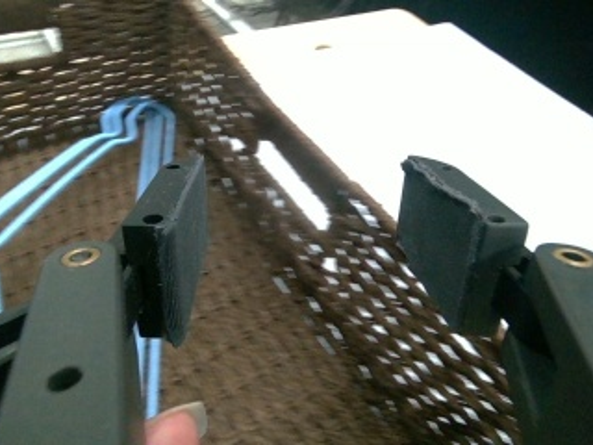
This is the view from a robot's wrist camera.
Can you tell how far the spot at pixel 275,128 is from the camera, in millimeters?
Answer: Maybe 252 millimeters.
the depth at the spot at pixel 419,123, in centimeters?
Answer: About 47.5 centimeters.
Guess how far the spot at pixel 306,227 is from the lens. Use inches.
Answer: It's 10.1 inches away.
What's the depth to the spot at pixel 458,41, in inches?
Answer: Maybe 25.5 inches.
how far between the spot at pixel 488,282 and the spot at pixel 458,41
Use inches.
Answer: Roughly 26.4 inches.
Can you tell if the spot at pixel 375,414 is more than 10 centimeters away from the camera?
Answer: Yes
